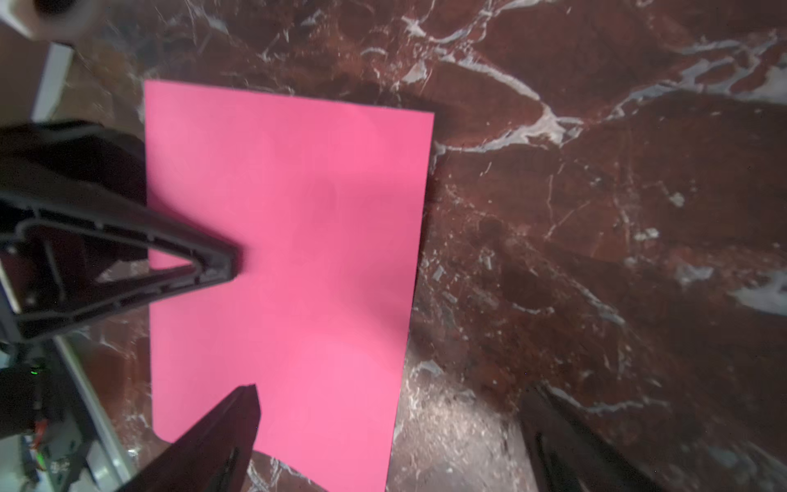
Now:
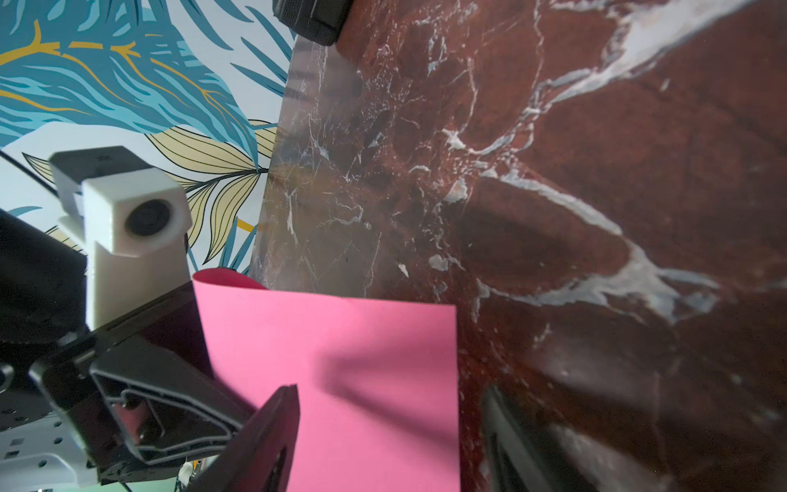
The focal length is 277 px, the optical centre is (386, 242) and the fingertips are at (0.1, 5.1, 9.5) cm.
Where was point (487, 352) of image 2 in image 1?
[441, 193]
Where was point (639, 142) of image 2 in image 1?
[552, 43]
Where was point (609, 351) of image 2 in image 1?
[528, 169]
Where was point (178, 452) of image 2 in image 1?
[93, 315]
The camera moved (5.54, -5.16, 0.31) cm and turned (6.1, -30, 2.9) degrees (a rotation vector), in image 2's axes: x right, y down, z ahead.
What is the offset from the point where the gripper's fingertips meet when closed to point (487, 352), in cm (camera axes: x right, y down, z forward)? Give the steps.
Match in image 1: (441, 193)
Lens distortion: small, but non-square pixels can throw off triangulation
Depth ≈ 10.6 cm
Right of the camera ≈ 3.9 cm
Down from the camera ≈ 3.9 cm
From the fingertips = (right, down, depth) - fingertips = (3.9, 3.9, 10.6) - (0.1, 5.1, 9.5) = (3.8, -1.2, 1.1) cm
Between the fingers? no
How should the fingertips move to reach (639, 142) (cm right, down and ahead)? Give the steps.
Match in image 1: (552, 43)
Lens distortion: small
With the camera's turn undone = (552, 43) rotated by (-6.1, 30, -2.9) degrees = (817, -46)
Shift in y = -46 - 142 = -188 px
Pixels from centre = -46 - 242 = -288 px
Depth = (focal length · move down - pixels from centre · move ahead) / shift = (277 · (-5.16) - (-288) · 0.31) / (-188) = (-1429.32 - (-89.28)) / (-188) = -1340.04 / (-188) = 7.1 cm
Right of the camera ≈ 6.5 cm
Down from the camera ≈ -2.4 cm
From the fingertips = (right, down, depth) - fingertips = (6.5, -2.4, 7.1) - (0.1, 5.1, 9.5) = (6.4, -7.5, -2.4) cm
Between the fingers? no
